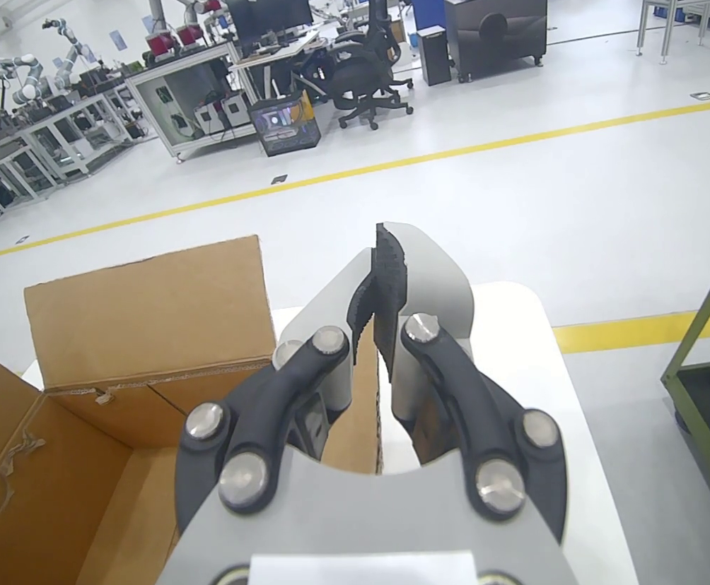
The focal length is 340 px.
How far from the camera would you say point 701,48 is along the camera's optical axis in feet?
7.092

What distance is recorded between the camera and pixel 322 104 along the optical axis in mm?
3470

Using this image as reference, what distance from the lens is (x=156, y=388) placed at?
378mm

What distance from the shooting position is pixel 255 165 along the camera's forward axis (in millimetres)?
2807

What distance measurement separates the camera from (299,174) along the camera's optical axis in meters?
2.446

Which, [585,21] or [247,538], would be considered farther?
[585,21]

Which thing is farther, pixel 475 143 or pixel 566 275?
pixel 475 143

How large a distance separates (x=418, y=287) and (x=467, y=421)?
0.151 feet

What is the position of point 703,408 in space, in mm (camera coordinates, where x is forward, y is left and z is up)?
(692, -778, -271)

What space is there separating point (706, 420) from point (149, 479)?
1.065m

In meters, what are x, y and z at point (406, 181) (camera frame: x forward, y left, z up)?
(1.960, -0.285, 0.652)

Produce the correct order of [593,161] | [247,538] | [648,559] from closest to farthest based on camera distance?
[247,538], [648,559], [593,161]

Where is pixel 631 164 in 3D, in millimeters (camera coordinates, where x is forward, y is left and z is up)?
(1486, -1366, 619)

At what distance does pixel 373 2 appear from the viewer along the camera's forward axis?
2.336 metres

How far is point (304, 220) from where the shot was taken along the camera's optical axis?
6.515ft

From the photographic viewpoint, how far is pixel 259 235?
79.24 inches

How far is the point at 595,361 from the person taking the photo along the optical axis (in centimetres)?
97.1

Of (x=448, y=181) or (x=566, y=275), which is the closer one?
(x=566, y=275)

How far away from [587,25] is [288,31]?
3.328 m

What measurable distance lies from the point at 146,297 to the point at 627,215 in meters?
1.671

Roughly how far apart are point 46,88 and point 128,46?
5.769ft

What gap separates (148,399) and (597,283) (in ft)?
4.322

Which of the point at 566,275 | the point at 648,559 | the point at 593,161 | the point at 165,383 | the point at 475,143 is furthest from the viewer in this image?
the point at 475,143
